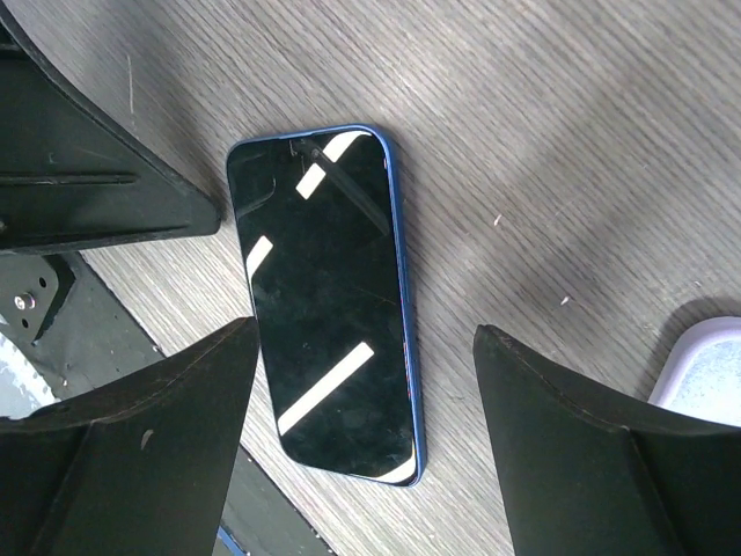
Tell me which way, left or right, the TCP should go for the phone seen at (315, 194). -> left
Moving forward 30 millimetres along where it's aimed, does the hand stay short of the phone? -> Yes.
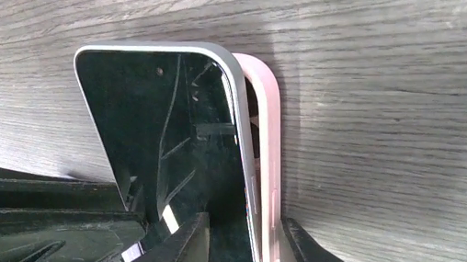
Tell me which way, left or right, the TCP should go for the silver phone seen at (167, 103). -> left
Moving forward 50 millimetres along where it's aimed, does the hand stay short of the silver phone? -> No.
